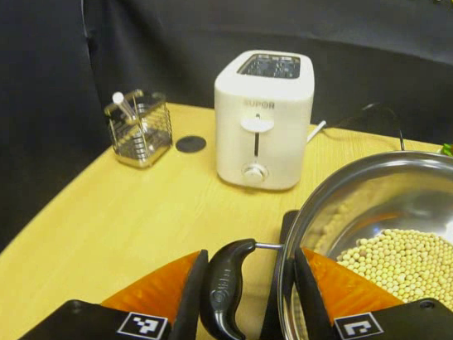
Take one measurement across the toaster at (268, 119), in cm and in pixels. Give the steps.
Real size ≈ 10.8 cm
Edge pixels: (215, 115), (309, 123)
Apparent size = √((309 - 215)² + (123 - 115)²) = 94 px
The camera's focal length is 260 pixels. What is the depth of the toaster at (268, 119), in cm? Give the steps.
Depth = focal length · real size / apparent size = 260 · 10.8 / 94 = 29.9 cm
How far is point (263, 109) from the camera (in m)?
0.280
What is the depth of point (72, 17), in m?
0.463
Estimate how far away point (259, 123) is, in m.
0.286
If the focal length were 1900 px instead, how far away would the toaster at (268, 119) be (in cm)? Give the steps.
Depth = focal length · real size / apparent size = 1900 · 10.8 / 94 = 218.3 cm
